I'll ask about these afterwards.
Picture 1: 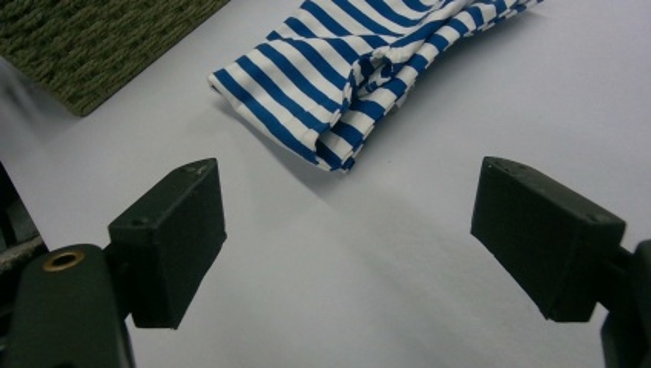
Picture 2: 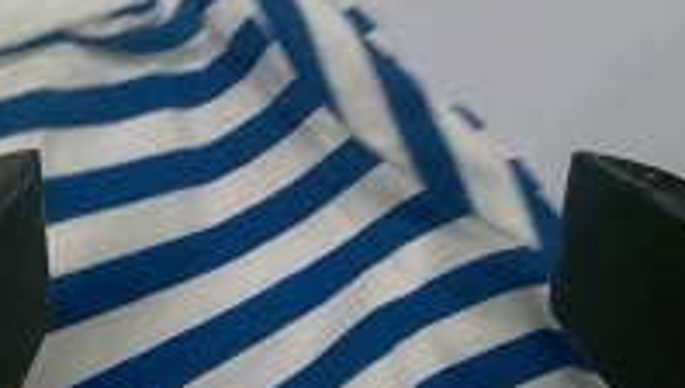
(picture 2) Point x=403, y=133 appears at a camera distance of 17.0 centimetres.
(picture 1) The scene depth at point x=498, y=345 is 14.1 centimetres.
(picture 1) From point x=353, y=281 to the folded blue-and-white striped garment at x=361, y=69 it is 12.0 centimetres.
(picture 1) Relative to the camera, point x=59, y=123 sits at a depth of 32.9 centimetres.
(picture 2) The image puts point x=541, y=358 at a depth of 16.4 centimetres.
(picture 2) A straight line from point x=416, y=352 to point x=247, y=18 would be 8.4 centimetres long.
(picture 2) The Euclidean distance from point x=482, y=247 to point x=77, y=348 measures 8.7 centimetres.
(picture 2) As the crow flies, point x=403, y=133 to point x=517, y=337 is 4.9 centimetres.
